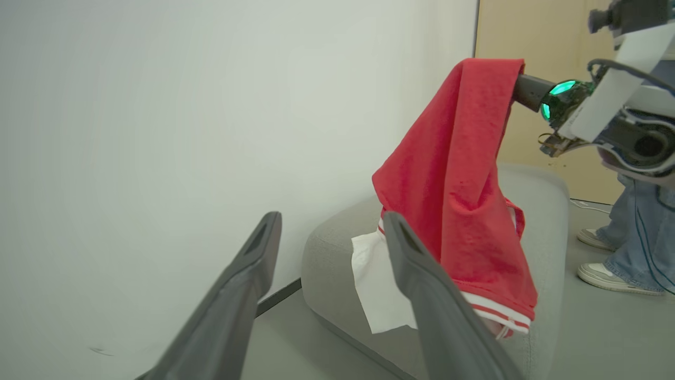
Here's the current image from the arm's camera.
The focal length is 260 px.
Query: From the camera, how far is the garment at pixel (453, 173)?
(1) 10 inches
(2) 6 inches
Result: (1)
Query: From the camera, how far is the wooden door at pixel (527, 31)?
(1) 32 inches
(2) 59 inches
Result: (2)
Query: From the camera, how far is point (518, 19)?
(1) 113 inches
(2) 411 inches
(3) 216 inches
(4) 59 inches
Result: (4)
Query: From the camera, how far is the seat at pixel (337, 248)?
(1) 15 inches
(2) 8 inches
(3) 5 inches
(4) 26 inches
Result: (4)
